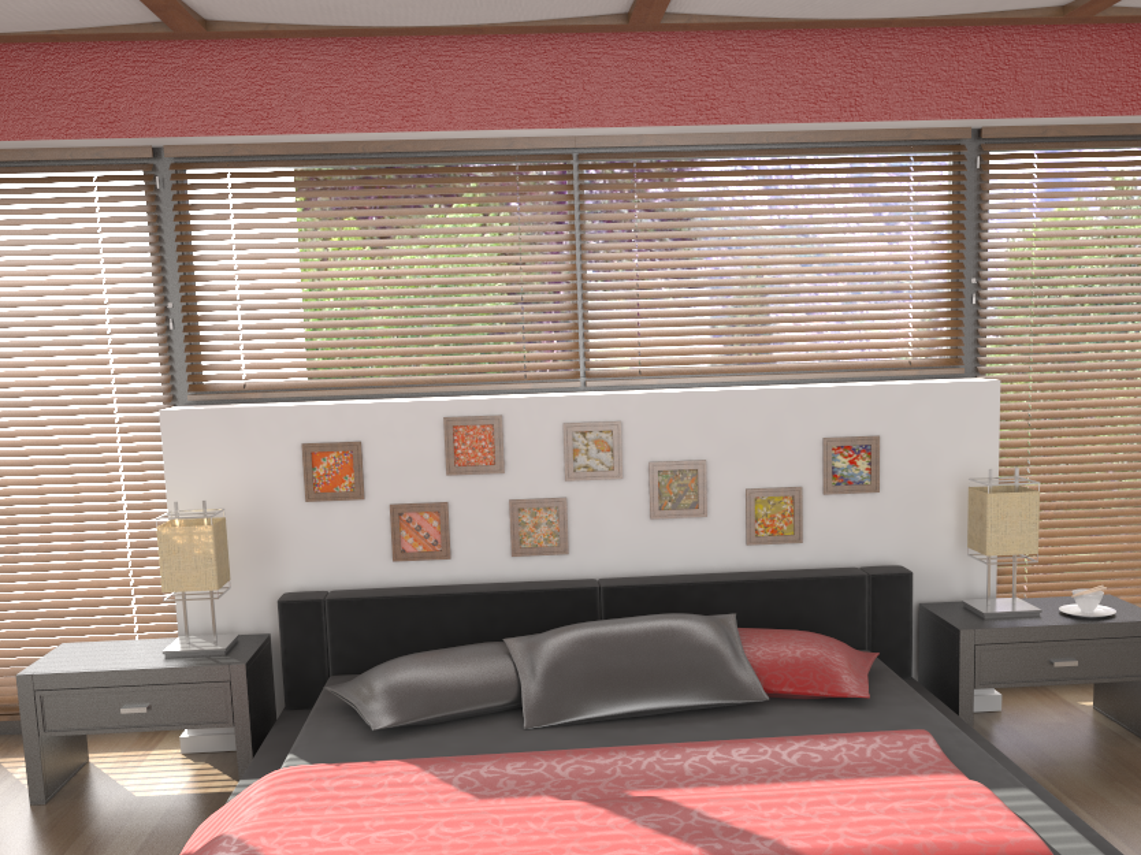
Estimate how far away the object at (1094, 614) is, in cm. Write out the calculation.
Edge pixels: (1058, 610), (1115, 610)
True span ~ 19.3 cm
Span in the image = 1115 - 1058 = 57 px
Focal length ~ 1210 px
Depth = focal length * true span / span in the image = 1210 * 19.3 / 57 = 409.7 cm
